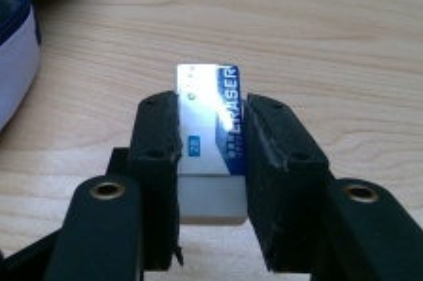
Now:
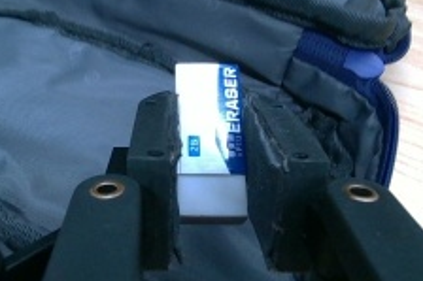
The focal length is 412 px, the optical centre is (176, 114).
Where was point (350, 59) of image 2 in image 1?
out of view
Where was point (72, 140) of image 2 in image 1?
out of view
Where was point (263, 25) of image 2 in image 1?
out of view
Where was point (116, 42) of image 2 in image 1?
out of view
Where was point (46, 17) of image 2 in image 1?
out of view
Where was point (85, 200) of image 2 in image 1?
on the gripper
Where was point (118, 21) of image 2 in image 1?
out of view
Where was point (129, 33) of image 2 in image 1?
out of view
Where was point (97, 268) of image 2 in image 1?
on the gripper
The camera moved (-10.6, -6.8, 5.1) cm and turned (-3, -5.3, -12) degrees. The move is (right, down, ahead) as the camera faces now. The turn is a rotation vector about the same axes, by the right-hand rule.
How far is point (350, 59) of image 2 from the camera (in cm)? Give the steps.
Same point in image 1: out of view, so can't triangulate
Estimated depth ≈ 14.4 cm
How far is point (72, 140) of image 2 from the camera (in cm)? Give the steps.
Same point in image 1: out of view, so can't triangulate
Estimated depth ≈ 15.4 cm
